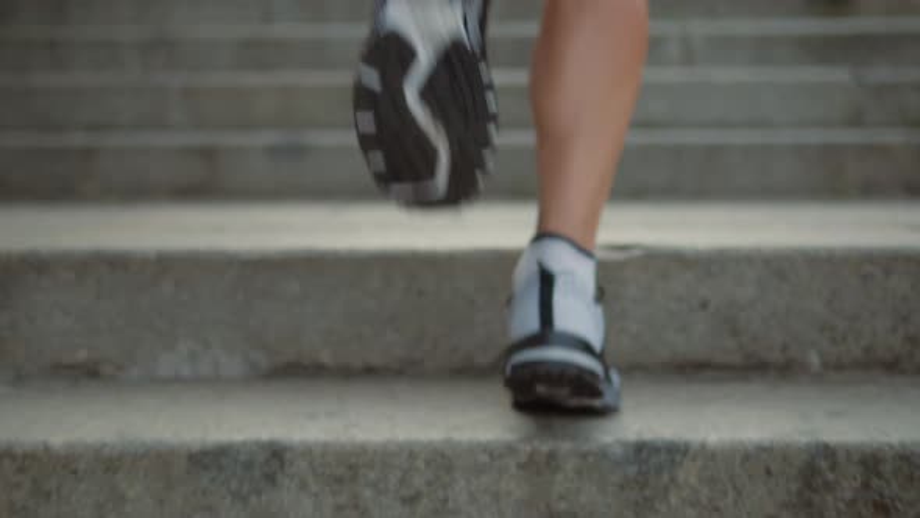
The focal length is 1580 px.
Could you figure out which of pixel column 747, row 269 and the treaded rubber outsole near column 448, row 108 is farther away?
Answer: That's pixel column 747, row 269.
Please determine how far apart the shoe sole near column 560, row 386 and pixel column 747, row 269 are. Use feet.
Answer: It's about 1.0 ft.
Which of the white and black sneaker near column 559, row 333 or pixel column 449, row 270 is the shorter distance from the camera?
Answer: Closer: the white and black sneaker near column 559, row 333
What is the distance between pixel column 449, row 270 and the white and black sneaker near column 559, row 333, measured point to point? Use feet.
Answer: It comes to 0.9 ft.
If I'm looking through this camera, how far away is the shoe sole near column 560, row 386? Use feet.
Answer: Somewhere near 4.1 ft.
